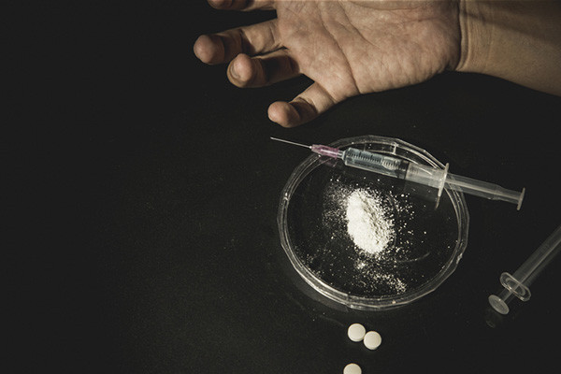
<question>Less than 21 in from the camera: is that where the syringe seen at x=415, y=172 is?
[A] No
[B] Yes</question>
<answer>[B] Yes</answer>
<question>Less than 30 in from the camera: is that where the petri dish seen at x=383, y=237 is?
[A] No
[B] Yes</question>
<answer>[B] Yes</answer>
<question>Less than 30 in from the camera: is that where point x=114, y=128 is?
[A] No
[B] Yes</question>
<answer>[B] Yes</answer>
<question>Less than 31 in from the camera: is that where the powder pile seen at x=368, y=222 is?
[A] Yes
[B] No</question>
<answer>[A] Yes</answer>
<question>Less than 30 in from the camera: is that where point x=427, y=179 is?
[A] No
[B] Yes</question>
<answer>[B] Yes</answer>
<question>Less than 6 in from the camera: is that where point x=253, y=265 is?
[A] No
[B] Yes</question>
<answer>[A] No</answer>
